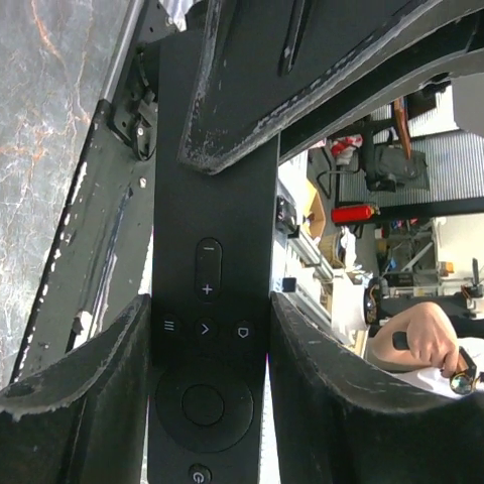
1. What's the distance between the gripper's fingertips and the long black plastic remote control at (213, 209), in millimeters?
34 millimetres
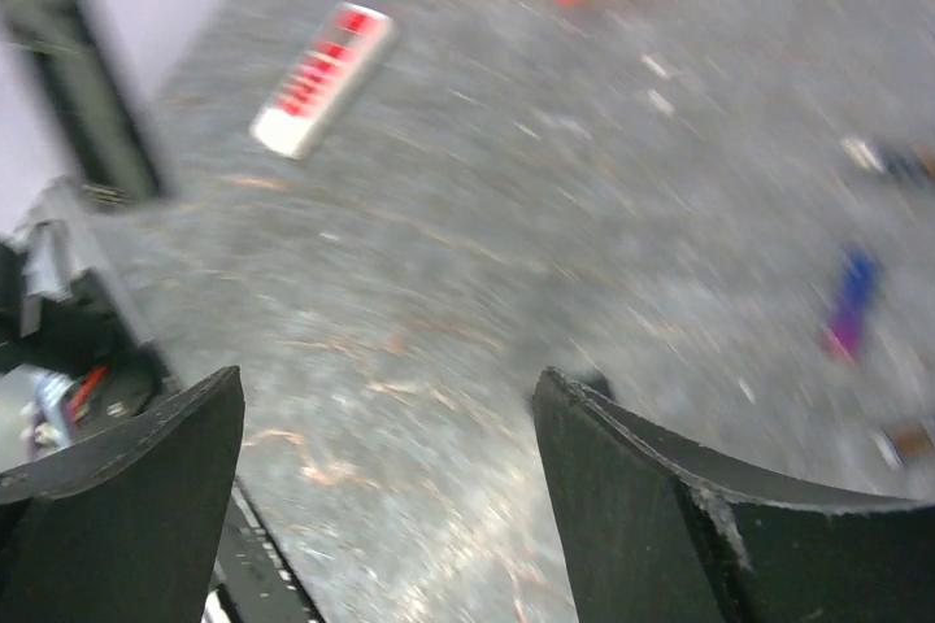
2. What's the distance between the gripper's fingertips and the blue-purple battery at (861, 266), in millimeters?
208 millimetres
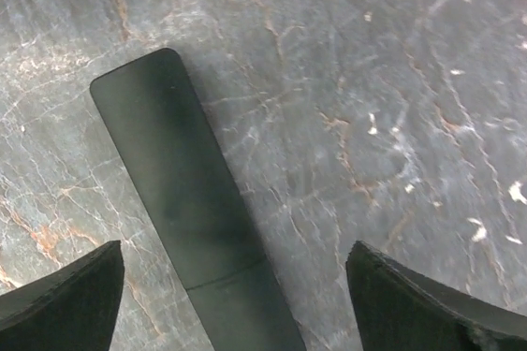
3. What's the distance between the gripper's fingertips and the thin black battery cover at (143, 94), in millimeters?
70 millimetres
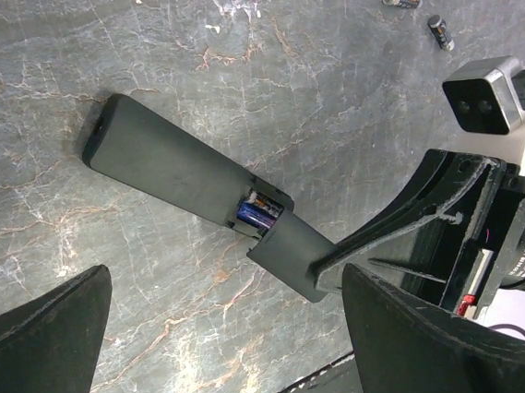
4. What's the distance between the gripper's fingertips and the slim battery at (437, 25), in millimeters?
323 millimetres
